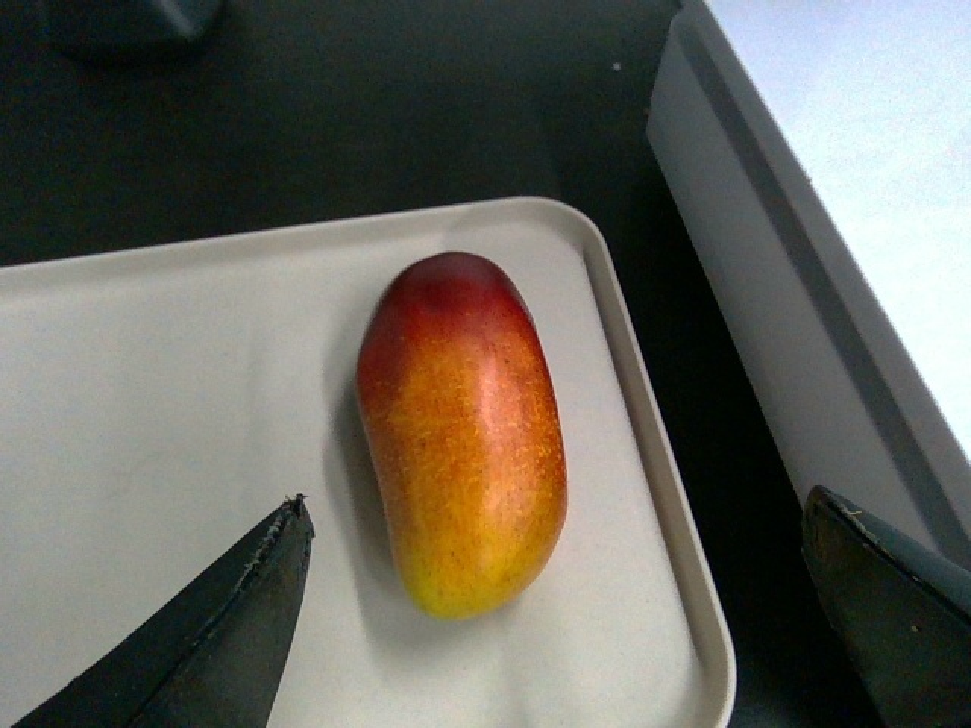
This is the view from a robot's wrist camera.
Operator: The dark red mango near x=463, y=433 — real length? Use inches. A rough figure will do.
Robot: Around 4 inches.
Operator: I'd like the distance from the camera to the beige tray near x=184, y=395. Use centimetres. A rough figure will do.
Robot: Around 23 centimetres.
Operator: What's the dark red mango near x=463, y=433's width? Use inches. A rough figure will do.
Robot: Around 2 inches.
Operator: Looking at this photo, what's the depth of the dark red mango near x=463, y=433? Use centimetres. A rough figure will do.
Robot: Around 16 centimetres.
